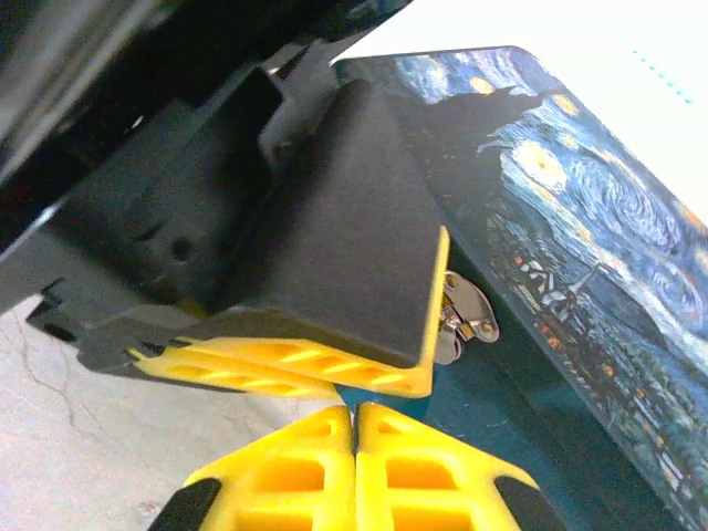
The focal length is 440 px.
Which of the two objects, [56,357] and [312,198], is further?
[56,357]

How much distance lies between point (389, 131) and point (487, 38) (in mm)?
331

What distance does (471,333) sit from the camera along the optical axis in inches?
5.00

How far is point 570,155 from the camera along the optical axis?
167 mm

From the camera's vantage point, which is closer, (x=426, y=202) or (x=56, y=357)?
(x=426, y=202)

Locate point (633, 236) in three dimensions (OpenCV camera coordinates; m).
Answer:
(0.103, -0.011, 0.155)

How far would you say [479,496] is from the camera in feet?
0.20

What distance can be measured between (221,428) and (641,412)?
0.13 m

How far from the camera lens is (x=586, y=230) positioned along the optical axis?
0.486 ft

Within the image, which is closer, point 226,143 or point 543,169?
point 226,143

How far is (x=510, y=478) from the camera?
0.208 ft

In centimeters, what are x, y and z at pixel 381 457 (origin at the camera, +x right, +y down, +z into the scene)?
(0.5, 3.1, 7.0)

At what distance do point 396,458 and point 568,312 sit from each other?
81mm

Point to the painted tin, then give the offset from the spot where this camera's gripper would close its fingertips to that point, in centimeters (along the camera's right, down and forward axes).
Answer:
(575, 210), offset (7.8, -5.5, 5.8)

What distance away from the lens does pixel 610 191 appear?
16.4cm

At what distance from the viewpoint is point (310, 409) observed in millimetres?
164

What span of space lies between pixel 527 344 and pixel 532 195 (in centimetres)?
5.6

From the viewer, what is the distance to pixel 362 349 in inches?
2.52
